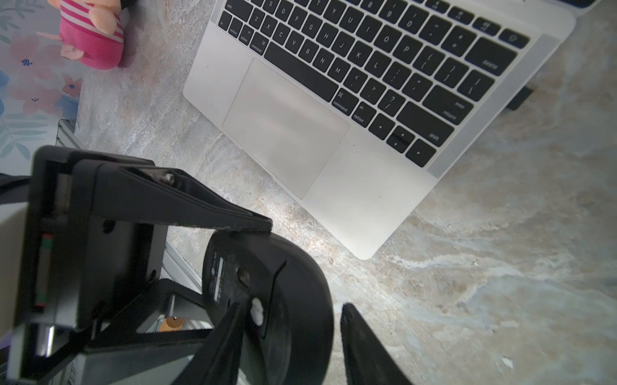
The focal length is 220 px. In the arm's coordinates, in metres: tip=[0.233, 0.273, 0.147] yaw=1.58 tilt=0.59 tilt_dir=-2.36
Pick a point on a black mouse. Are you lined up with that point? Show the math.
Black mouse: at (294, 283)
Where the gripper would land: (296, 315)
Error right in the picture ≈ 0.004 m
Error up in the picture ≈ 0.018 m
Picture right, in the arm's axes = (cos(yaw), sin(yaw)) = (cos(1.58), sin(1.58)) = (-0.009, 1.000)
Picture up, in the arm's axes = (-sin(yaw), cos(yaw)) = (-1.000, -0.009)
Move = error right * picture right + error up * picture up = 0.004 * (-0.009, 1.000) + 0.018 * (-1.000, -0.009) = (-0.018, 0.004) m
Target = tip + move = (0.233, 0.273) + (-0.018, 0.004) = (0.215, 0.277) m
Distance to move = sqrt((-0.018)^2 + 0.004^2) = 0.018 m
Lined up (within 0.02 m)? 0.018 < 0.02, so yes
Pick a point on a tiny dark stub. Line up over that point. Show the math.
Tiny dark stub: at (518, 98)
Where the gripper would land: (296, 315)
Error right in the picture ≈ 0.119 m
Error up in the picture ≈ 0.114 m
Picture right, in the arm's axes = (cos(yaw), sin(yaw)) = (cos(1.58), sin(1.58)) = (-0.009, 1.000)
Picture up, in the arm's axes = (-sin(yaw), cos(yaw)) = (-1.000, -0.009)
Move = error right * picture right + error up * picture up = 0.119 * (-0.009, 1.000) + 0.114 * (-1.000, -0.009) = (-0.115, 0.118) m
Target = tip + move = (0.233, 0.273) + (-0.115, 0.118) = (0.118, 0.391) m
Distance to move = sqrt((-0.115)^2 + 0.118^2) = 0.165 m
Already lined up (within 0.02 m)? 0.165 >= 0.02, so no
